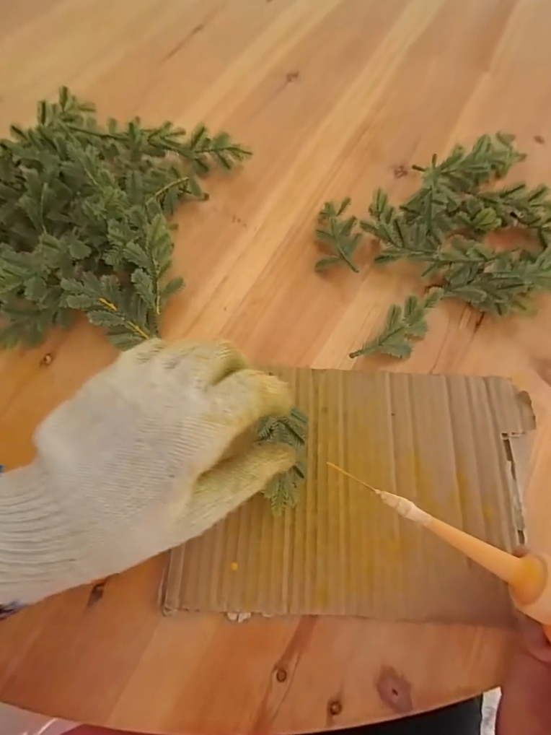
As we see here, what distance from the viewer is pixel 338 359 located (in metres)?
0.331

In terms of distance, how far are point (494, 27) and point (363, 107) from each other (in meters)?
0.271

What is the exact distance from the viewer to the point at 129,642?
0.248m

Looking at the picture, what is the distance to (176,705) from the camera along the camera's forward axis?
236 mm

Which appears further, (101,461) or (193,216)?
(193,216)

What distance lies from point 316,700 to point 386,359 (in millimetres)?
236

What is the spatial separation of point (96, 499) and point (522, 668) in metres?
0.266

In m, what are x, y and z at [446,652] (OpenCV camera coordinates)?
(0.107, 0.178, 0.251)

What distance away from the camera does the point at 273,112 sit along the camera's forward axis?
45.2 centimetres

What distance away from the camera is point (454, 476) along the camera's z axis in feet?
0.949

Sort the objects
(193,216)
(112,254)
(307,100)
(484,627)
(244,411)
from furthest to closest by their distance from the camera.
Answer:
(307,100), (193,216), (112,254), (484,627), (244,411)

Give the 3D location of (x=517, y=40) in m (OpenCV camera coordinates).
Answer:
(0.323, -0.436, 0.537)

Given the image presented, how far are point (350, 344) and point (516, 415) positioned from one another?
136 millimetres

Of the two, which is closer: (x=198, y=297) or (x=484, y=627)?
(x=484, y=627)

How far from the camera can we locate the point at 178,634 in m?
0.251

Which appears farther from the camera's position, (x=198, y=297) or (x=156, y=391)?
(x=198, y=297)

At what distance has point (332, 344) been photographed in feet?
1.107

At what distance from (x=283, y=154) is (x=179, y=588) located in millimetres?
407

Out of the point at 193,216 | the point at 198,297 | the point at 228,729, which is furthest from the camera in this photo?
the point at 193,216

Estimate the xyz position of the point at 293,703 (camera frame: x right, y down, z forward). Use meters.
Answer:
(0.011, 0.199, 0.238)

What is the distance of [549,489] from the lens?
0.967 ft

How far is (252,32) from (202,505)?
592 mm

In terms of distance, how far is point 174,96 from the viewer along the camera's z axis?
453 millimetres
